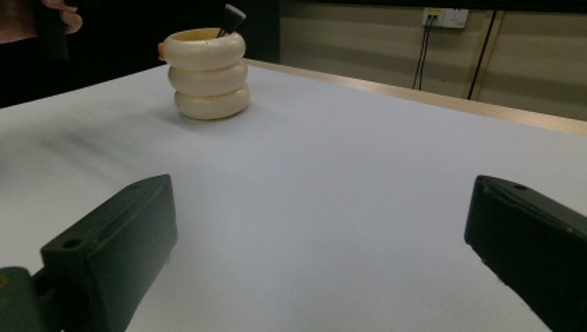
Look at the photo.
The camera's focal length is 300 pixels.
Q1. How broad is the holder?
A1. The holder: about 0.098 m.

